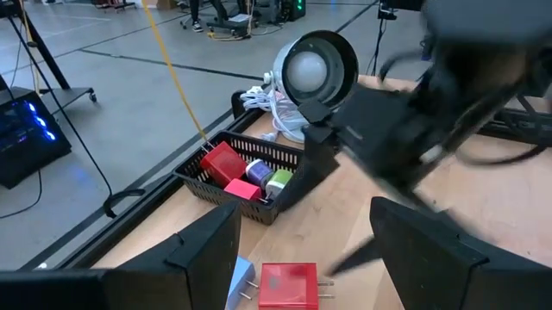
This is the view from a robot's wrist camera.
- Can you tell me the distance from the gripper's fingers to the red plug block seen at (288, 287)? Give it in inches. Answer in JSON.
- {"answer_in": 7.2}
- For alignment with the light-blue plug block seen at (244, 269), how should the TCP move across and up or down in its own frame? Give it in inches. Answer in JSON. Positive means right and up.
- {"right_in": -1.8, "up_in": -5.7}
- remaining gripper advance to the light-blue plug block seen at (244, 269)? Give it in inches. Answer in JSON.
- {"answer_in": 5.0}
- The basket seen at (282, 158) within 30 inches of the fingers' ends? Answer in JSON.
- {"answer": true}
